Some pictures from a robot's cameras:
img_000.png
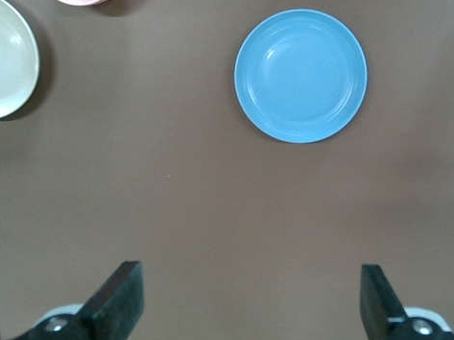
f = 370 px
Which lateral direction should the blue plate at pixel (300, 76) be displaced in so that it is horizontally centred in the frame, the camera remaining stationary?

left

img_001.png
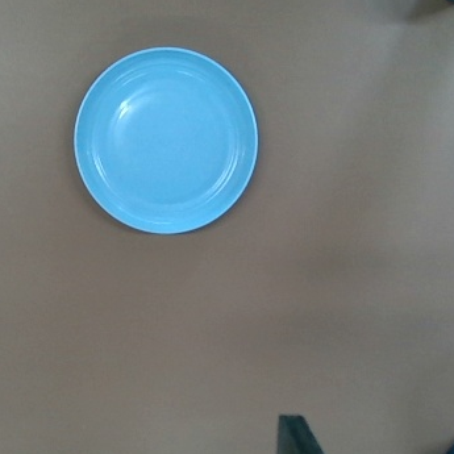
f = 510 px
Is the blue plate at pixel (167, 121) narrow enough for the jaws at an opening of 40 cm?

yep

